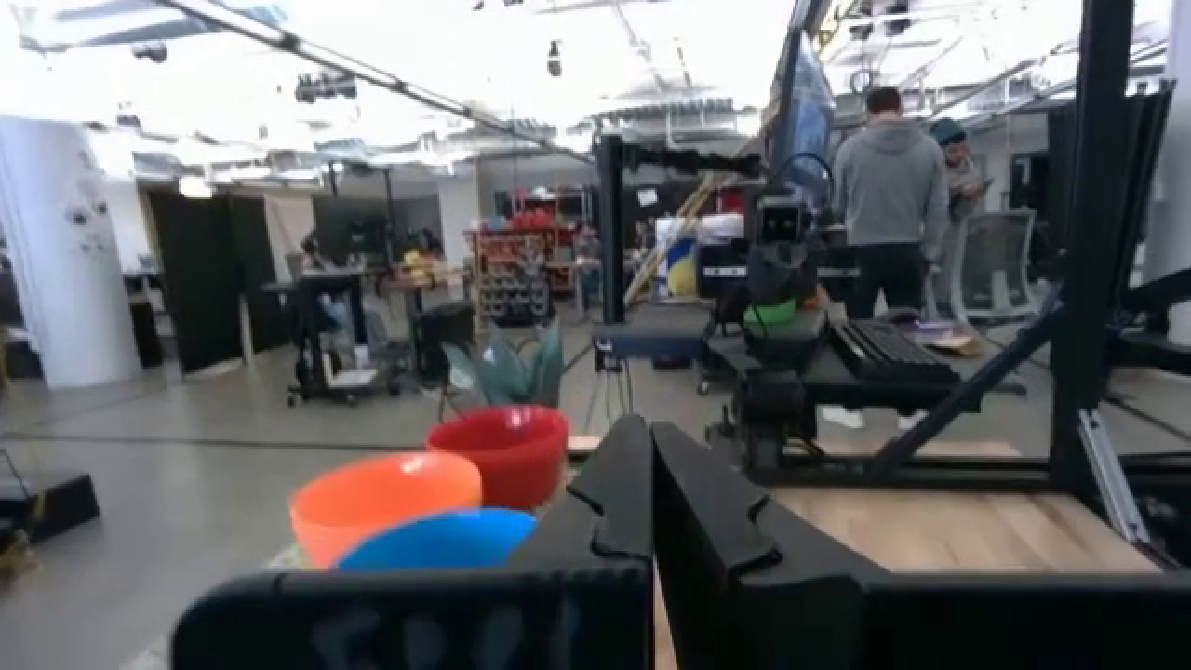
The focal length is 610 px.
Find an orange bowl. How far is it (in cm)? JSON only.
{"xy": [386, 490], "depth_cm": 45.6}
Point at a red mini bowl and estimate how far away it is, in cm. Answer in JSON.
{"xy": [518, 456], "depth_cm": 47.4}
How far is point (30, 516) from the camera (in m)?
2.737
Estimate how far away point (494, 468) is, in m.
0.468
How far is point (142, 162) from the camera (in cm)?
530.2
